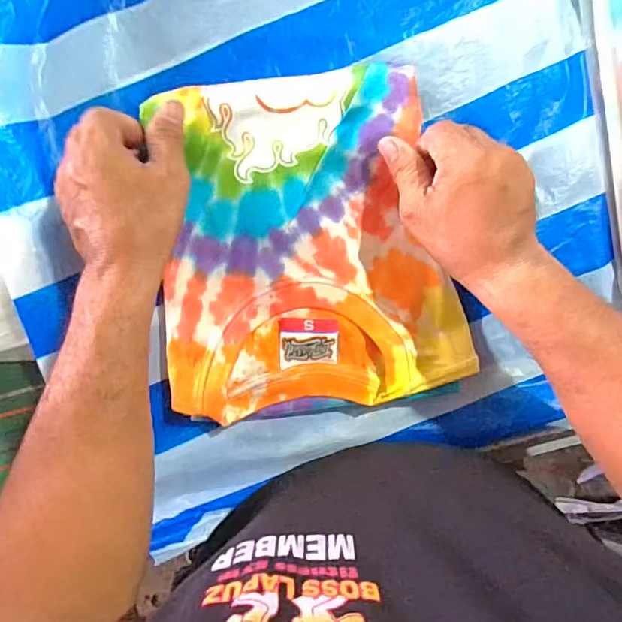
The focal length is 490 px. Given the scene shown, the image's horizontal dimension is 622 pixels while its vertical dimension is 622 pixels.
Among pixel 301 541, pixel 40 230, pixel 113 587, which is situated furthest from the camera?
pixel 40 230

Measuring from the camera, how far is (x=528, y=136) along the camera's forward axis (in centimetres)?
41.1

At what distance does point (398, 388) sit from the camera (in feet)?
1.329

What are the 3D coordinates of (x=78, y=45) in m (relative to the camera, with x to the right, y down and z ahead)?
(-0.188, -0.215, 0.396)

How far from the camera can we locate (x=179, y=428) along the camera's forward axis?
42.9cm

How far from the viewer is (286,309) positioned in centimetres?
41.1

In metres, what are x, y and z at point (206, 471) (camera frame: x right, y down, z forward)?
(-0.091, 0.140, 0.428)

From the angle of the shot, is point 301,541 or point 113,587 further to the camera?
point 113,587

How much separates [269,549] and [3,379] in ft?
1.031

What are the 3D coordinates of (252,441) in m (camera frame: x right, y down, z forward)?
(-0.052, 0.114, 0.429)

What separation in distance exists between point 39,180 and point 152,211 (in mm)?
125

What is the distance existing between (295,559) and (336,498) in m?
0.066

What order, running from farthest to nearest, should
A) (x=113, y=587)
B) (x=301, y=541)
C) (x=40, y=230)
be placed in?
(x=40, y=230), (x=113, y=587), (x=301, y=541)

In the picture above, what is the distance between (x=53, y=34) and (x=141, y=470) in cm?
34.8

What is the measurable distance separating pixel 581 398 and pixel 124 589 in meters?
0.319

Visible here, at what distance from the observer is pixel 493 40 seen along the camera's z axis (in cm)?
40.0

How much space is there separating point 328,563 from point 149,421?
0.169 meters

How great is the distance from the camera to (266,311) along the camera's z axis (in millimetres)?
415

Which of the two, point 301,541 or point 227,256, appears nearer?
point 301,541

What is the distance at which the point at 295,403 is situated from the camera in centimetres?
41.9

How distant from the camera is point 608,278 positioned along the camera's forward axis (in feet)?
1.389

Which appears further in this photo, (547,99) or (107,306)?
(547,99)

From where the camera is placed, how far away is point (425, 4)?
0.400m
